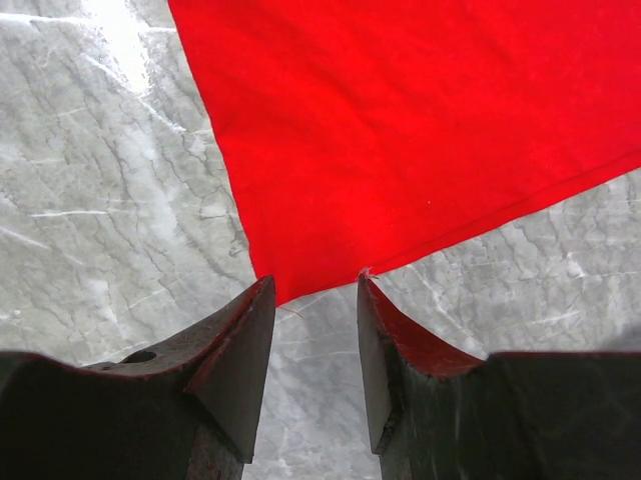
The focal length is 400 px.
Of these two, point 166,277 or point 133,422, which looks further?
point 166,277

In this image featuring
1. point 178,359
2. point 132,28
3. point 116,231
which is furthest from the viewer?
point 116,231

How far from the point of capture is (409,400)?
5.3 cm

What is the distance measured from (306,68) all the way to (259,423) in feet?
0.584

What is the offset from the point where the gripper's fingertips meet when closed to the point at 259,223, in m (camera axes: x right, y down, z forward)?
(-0.025, -0.025, 0.028)

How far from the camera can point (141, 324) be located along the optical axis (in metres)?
0.187

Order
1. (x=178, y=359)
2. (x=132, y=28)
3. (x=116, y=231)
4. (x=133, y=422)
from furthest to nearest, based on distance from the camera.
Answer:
(x=116, y=231), (x=132, y=28), (x=178, y=359), (x=133, y=422)

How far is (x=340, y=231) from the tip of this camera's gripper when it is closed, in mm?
42

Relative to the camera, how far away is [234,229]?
0.588 feet

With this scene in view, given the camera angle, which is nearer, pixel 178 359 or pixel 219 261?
pixel 178 359

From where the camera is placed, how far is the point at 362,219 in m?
0.183

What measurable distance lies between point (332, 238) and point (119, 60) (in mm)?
115

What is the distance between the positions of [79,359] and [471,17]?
23.7 centimetres

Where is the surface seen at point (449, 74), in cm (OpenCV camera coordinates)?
(5.2, -7.1, 16.9)

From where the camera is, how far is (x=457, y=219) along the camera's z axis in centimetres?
18.8

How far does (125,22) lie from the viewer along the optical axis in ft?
0.500

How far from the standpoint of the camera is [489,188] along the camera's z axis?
0.607ft

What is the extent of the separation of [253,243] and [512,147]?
0.416ft

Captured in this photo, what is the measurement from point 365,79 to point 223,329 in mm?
122

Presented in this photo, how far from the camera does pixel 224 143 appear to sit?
6.53 inches

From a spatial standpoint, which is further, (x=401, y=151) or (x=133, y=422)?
(x=401, y=151)

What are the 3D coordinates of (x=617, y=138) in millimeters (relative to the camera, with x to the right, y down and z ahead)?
(137, -47, 184)

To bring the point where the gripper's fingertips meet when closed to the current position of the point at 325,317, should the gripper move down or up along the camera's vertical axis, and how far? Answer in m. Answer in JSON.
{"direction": "down", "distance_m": 0.021}

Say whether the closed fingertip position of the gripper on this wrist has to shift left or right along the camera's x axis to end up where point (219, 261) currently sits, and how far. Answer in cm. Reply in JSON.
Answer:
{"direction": "left", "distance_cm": 4.5}

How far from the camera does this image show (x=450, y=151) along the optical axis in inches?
7.03

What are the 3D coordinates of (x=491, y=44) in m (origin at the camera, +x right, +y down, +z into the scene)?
(0.070, -0.083, 0.168)

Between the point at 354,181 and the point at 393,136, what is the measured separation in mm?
26
